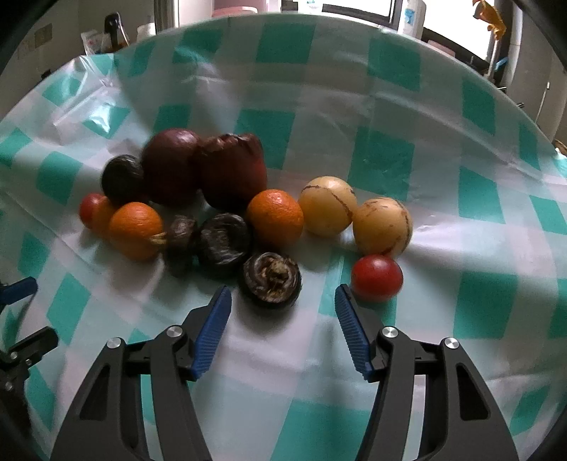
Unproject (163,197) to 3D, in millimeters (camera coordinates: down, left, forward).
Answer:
(-30, 97, 155)

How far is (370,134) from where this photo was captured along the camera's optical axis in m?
0.167

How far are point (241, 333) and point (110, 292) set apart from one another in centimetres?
11.2

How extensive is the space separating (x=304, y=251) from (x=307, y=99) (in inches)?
5.37

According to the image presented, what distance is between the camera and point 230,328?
12.3 centimetres

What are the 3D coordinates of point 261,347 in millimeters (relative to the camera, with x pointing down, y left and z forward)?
(67, 14, 118)

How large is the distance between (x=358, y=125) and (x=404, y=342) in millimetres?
171

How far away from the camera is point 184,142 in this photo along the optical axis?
146 millimetres

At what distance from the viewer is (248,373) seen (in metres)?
0.107

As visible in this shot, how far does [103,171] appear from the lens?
4.72 inches

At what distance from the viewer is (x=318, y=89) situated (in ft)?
0.546

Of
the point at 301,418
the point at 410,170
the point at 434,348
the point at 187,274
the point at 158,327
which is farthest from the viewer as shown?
the point at 410,170

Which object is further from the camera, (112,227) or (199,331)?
(112,227)

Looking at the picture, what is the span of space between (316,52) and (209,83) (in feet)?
0.377

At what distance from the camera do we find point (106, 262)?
5.57 inches

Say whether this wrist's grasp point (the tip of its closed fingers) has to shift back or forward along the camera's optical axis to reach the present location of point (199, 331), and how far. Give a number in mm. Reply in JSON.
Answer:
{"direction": "back", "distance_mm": 53}

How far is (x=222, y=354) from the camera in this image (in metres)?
0.113

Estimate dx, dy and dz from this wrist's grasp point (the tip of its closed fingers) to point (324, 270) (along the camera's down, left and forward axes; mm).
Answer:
(-11, -27, 23)

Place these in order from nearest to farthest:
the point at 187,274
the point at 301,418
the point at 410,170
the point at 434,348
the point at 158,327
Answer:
the point at 434,348
the point at 301,418
the point at 158,327
the point at 187,274
the point at 410,170

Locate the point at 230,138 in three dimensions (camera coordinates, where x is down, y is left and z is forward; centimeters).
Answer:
(-6.6, 3.7, 13.7)

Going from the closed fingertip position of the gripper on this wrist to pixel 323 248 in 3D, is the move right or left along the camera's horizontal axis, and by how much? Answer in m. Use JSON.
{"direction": "right", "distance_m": 0.028}

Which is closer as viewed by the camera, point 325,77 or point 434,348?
point 434,348

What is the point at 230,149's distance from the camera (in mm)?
134

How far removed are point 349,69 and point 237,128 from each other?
0.124 m

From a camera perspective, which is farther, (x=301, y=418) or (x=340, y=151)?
(x=340, y=151)

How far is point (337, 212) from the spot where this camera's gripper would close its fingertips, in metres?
0.062

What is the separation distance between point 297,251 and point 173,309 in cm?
9.8
